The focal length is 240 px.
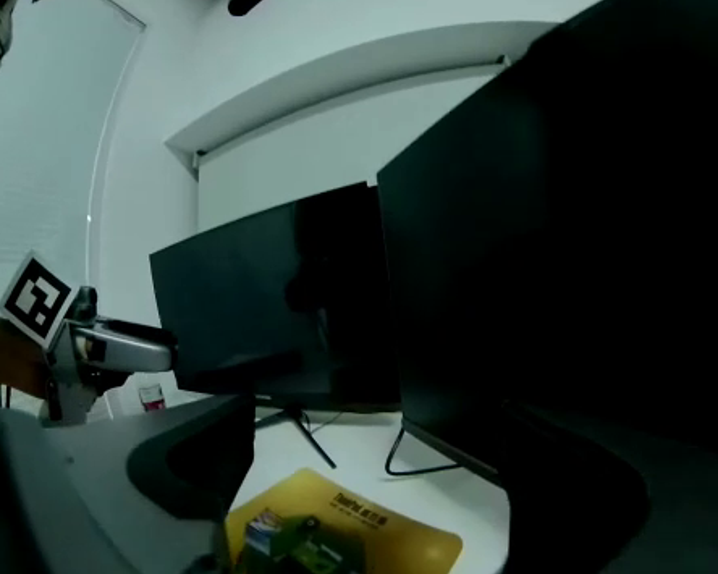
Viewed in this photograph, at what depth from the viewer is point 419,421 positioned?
0.794ft

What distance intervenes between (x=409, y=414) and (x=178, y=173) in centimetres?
118.9

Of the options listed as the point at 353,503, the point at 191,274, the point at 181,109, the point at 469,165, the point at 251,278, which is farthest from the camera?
the point at 181,109

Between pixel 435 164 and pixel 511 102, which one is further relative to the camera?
pixel 435 164

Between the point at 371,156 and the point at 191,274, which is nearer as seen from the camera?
the point at 191,274

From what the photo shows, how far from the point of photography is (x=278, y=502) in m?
0.281

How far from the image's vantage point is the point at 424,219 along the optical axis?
0.210m

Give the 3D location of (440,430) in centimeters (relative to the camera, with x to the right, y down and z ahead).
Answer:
(7.8, 14.1, 21.1)

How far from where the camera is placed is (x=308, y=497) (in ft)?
0.950

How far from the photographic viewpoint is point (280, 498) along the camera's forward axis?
0.288 metres

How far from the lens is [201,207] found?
877 mm

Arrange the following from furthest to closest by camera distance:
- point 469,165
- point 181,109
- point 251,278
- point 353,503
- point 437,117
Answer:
point 181,109
point 437,117
point 251,278
point 353,503
point 469,165

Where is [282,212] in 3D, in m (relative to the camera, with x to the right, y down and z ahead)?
(-0.130, -0.125, 0.394)

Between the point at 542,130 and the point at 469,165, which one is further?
the point at 469,165

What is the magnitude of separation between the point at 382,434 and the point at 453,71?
40.32 inches

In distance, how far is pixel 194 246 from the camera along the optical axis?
0.461 metres

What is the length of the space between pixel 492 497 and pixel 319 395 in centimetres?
31.2

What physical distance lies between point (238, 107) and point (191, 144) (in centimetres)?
29.8

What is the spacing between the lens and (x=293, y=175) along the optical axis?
750 millimetres

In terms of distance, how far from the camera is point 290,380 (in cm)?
42.9

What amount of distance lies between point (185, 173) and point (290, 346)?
981 mm

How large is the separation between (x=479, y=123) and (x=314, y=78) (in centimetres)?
77.9

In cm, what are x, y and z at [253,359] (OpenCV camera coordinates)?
(-20.6, 14.1, 44.7)
